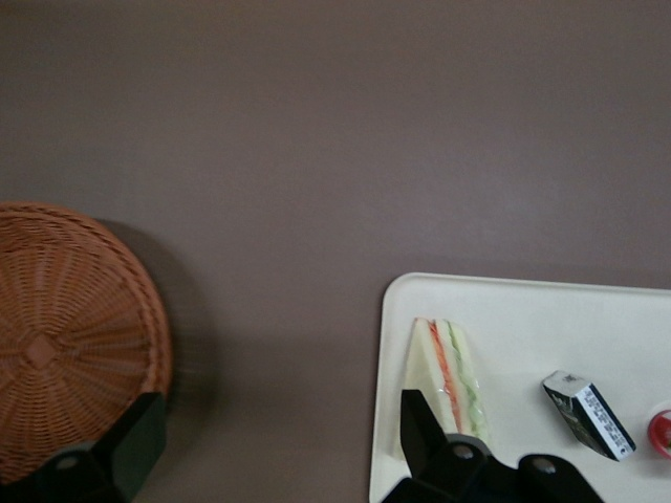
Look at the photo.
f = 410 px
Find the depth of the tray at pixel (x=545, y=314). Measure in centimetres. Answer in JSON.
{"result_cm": 42.5}
